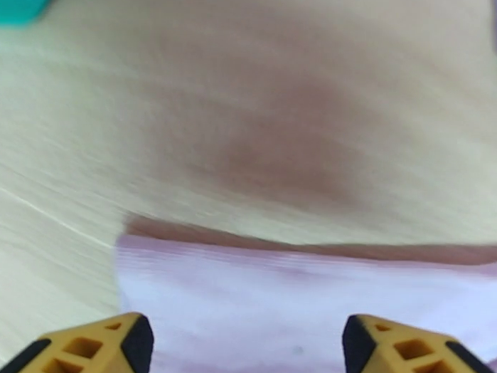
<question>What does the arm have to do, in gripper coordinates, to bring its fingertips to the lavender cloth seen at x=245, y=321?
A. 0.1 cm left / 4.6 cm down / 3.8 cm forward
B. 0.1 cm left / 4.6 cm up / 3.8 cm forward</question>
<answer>A. 0.1 cm left / 4.6 cm down / 3.8 cm forward</answer>
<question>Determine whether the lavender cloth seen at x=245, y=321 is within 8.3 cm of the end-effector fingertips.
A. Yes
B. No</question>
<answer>A. Yes</answer>
